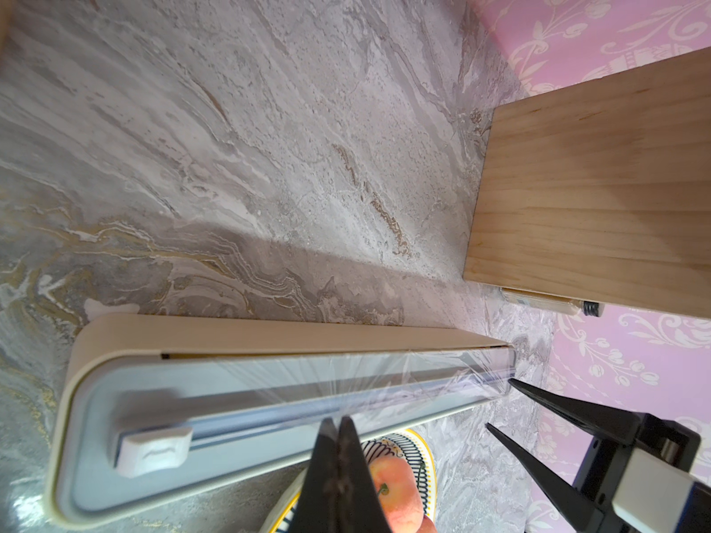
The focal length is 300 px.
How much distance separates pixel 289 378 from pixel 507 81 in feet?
1.41

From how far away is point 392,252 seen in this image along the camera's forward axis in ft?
0.88

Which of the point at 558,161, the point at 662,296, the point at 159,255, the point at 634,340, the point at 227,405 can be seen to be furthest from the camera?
the point at 634,340

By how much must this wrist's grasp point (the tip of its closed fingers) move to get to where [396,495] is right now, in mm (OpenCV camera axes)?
(36, 114, 137)

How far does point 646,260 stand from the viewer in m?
0.25

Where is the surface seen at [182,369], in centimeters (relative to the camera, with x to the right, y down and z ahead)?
(-5.9, 3.3, 9.8)

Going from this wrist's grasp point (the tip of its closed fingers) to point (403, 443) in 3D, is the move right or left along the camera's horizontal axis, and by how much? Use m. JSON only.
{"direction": "right", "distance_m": 0.046}

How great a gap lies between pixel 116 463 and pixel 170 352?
32 mm

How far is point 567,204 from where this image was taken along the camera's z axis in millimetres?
298

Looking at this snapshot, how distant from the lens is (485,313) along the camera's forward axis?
0.41m

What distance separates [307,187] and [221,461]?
0.15 metres

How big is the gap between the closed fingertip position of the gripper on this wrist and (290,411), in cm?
4.1

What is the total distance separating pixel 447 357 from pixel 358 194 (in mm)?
131

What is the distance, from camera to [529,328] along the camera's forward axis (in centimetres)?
53.5

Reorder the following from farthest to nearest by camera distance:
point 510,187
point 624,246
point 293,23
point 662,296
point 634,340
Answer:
1. point 634,340
2. point 510,187
3. point 624,246
4. point 662,296
5. point 293,23

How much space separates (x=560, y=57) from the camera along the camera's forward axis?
379 mm

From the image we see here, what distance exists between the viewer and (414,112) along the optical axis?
0.886ft

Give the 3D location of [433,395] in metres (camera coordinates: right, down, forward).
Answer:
(0.053, 0.083, 0.210)

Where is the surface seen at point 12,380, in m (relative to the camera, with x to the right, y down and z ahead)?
(-0.140, 0.044, 0.114)

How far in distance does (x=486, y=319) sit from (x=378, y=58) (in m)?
0.32

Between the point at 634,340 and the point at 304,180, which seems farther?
the point at 634,340

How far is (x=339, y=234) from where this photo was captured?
0.23m

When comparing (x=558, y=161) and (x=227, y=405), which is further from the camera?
(x=558, y=161)

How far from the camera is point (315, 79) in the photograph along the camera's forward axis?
197mm

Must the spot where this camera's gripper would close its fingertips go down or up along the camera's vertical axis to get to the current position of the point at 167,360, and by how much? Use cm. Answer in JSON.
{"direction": "up", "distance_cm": 2.0}

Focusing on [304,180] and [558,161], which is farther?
[558,161]

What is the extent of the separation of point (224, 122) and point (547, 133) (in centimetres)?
32.2
